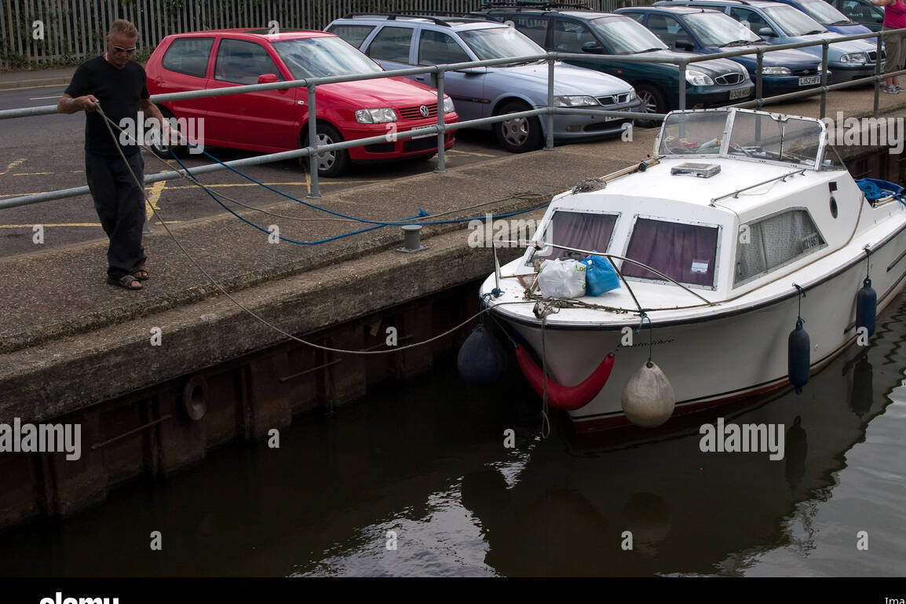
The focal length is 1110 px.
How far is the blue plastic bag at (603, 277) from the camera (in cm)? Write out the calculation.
Endpoints: (596, 254), (596, 296)
Real span ≈ 30.8 cm
Span in the image = 296 − 254 = 42 px
Depth = focal length × real span / span in the image = 1110 × 30.8 / 42 = 814.0 cm
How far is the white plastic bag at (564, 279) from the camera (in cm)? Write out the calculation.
Endpoints: (537, 279), (585, 279)
Real span ≈ 35.1 cm
Span in the image = 585 − 537 = 48 px
Depth = focal length × real span / span in the image = 1110 × 35.1 / 48 = 811.7 cm
